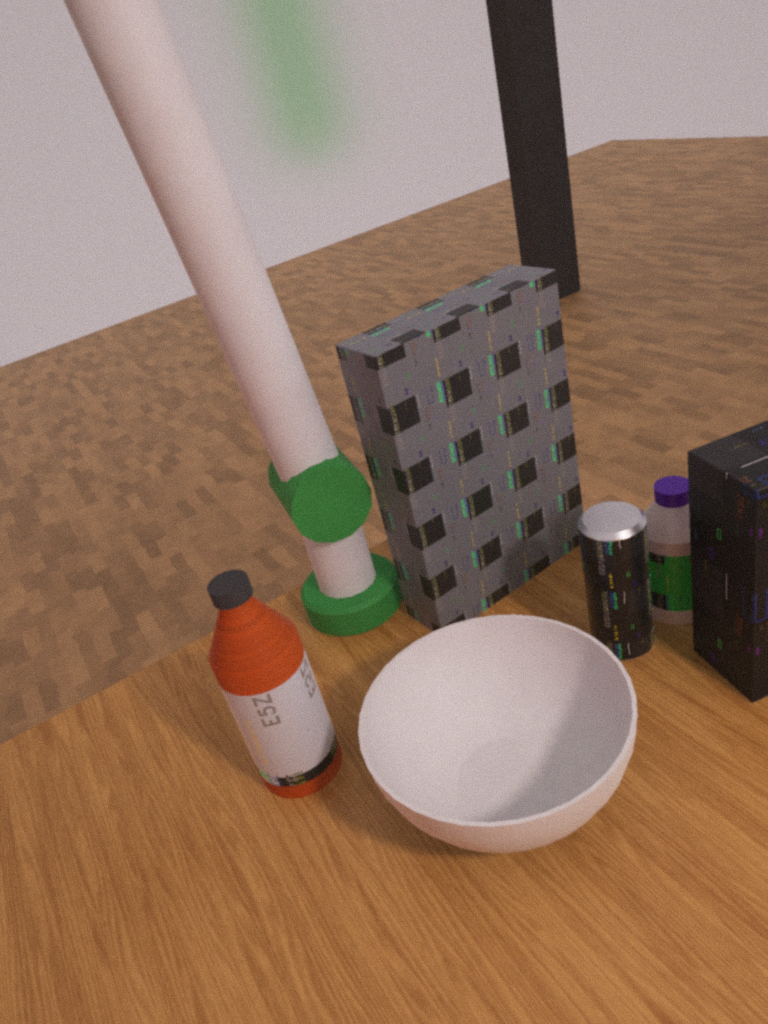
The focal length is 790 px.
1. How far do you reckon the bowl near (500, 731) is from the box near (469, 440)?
24.5 cm
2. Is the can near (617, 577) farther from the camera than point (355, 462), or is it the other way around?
point (355, 462)
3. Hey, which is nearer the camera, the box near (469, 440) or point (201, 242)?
point (201, 242)
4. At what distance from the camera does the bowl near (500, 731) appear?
63.5 cm
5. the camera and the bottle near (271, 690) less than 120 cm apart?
yes
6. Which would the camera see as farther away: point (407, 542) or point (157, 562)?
point (157, 562)
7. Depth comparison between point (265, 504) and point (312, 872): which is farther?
point (265, 504)
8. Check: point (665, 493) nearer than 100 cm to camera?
yes
